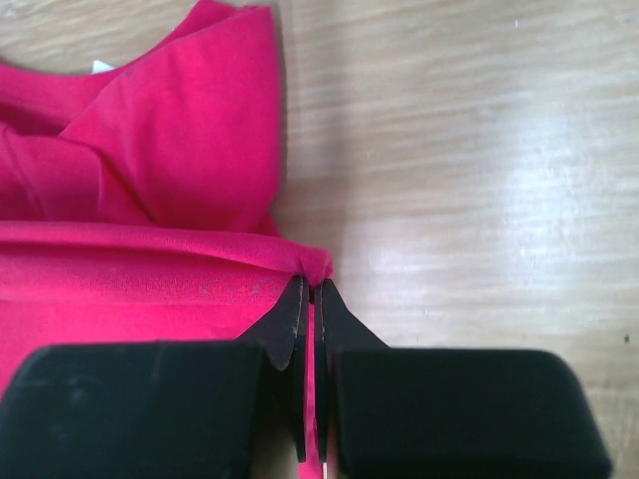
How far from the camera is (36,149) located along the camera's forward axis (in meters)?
0.21

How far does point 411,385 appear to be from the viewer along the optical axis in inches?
1.29

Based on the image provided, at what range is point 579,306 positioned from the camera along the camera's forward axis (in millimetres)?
195

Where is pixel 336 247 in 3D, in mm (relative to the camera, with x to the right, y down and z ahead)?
(9, 4, 213)

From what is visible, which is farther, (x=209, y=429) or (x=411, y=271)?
(x=411, y=271)

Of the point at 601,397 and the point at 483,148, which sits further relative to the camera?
the point at 601,397

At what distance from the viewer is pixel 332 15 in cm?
17.5

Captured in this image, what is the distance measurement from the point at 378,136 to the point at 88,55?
15.9 cm

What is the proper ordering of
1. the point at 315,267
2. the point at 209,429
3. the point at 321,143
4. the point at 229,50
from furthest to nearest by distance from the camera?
the point at 321,143, the point at 229,50, the point at 315,267, the point at 209,429

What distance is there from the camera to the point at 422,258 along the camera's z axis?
0.20 m

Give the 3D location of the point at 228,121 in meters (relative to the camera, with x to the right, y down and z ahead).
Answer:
(-0.043, -0.056, 0.186)

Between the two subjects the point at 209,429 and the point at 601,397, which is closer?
the point at 209,429

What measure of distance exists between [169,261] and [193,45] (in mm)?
96

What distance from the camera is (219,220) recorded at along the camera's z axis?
0.20 meters

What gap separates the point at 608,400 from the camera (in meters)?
0.21

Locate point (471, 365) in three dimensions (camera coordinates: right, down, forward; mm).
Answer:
(13, 11, 34)

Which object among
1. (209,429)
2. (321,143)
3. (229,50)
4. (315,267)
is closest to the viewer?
(209,429)

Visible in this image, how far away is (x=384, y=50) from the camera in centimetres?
17.5

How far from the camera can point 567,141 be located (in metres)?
0.17

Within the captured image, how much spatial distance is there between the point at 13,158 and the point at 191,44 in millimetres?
124

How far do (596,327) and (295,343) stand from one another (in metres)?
0.18

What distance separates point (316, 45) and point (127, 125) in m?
0.10

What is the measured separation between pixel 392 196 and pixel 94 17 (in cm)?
17.7
